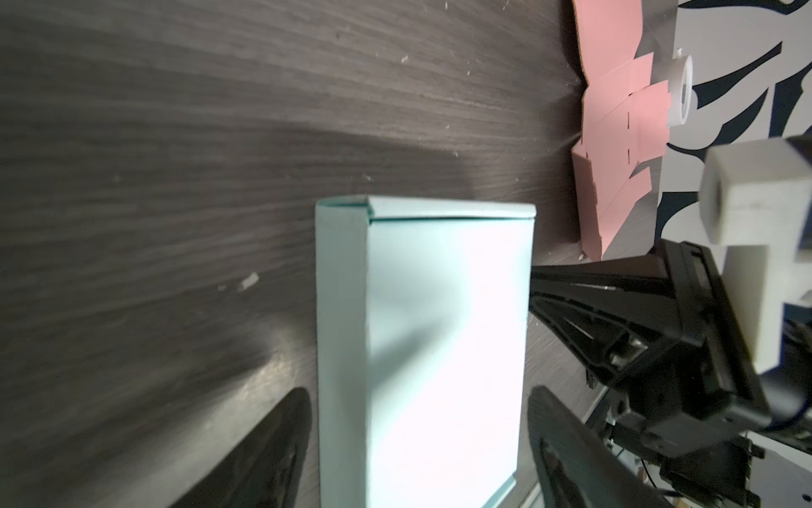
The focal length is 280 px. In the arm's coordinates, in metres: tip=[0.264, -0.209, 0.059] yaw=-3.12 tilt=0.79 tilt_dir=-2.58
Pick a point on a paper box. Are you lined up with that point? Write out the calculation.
Paper box: pixel (424, 265)
Spot straight below the gripper: (398, 394)
Gap right in the picture ≈ 0.011 m
Gap up in the picture ≈ 0.042 m
Picture right, in the arm's axes = (cos(yaw), sin(yaw)) = (cos(-3.12), sin(-3.12)) = (-1.000, -0.022)
Picture up, in the arm's axes = (-sin(yaw), cos(yaw)) = (0.022, -1.000)
Move = gap right × picture right + gap up × picture up = 0.011 × (-1.000, -0.022) + 0.042 × (0.022, -1.000) = (-0.010, -0.042) m
Goal = tip + move = (0.264, -0.209) + (-0.010, -0.042) = (0.254, -0.251) m
Distance to move = √((-0.010)² + (-0.042)²) = 0.043 m
Lined up (within 0.02 m)? 0.043 ≥ 0.02, so no
